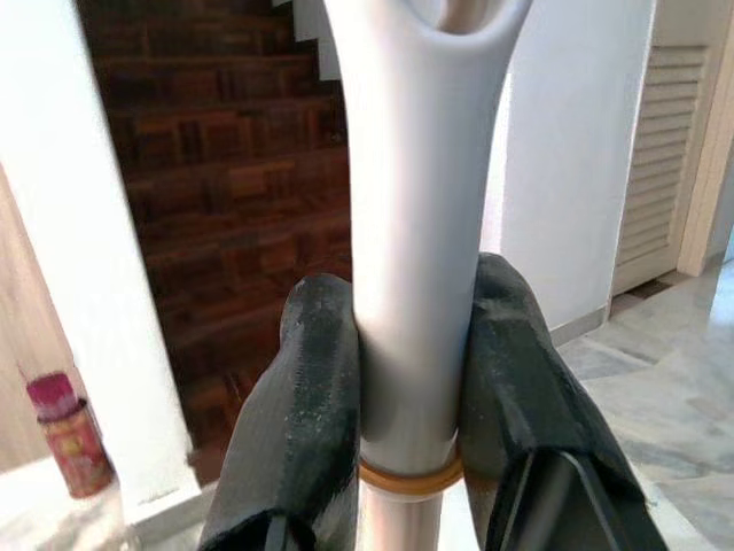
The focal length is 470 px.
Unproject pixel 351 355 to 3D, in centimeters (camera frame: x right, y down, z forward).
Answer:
(-0.3, 1.2, 7.1)

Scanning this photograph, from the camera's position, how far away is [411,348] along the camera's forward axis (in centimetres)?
7.3

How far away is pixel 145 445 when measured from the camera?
0.936 meters

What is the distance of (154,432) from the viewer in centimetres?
93.8

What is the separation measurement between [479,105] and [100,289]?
959 millimetres

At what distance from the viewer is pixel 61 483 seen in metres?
0.954

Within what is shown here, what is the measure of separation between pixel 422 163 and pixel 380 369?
0.034 m

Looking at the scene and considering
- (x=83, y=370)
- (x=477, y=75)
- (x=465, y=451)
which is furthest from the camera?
(x=83, y=370)

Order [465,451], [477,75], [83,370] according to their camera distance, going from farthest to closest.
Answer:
[83,370]
[465,451]
[477,75]

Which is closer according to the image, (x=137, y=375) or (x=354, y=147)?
(x=354, y=147)

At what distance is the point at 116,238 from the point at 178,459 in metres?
0.474

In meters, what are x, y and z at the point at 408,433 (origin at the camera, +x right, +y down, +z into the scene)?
(0.006, 0.028, 0.082)

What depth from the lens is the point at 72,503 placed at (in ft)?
3.002

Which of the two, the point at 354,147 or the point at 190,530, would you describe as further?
the point at 190,530

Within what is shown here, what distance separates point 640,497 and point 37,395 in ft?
3.654

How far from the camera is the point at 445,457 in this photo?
8.6 centimetres

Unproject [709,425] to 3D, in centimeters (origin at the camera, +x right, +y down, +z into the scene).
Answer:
(85.0, 37.9, 117.7)

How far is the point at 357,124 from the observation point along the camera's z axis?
2.49 inches

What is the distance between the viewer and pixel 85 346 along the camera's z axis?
0.862 meters

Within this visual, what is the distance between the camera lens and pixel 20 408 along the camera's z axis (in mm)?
940

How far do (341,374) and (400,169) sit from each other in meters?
0.030

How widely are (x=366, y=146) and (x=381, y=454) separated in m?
0.056
